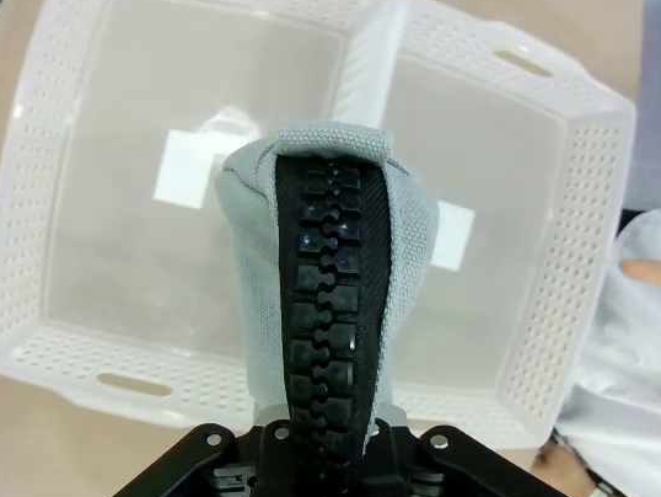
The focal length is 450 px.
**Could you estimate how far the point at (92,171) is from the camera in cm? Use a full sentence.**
The distance from the camera to the point at (92,171) is 29.0 cm.

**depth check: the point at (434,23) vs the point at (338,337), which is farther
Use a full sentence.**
Looking at the point at (434,23) and the point at (338,337), the one further back is the point at (434,23).

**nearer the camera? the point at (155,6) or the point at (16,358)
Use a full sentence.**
The nearer to the camera, of the point at (155,6) and the point at (16,358), is the point at (16,358).

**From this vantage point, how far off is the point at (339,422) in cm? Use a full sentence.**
Seen from the camera, the point at (339,422) lies at a depth of 8.6 cm.

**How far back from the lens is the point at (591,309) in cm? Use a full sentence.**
The estimated depth of the point at (591,309) from the camera is 30.0 cm.

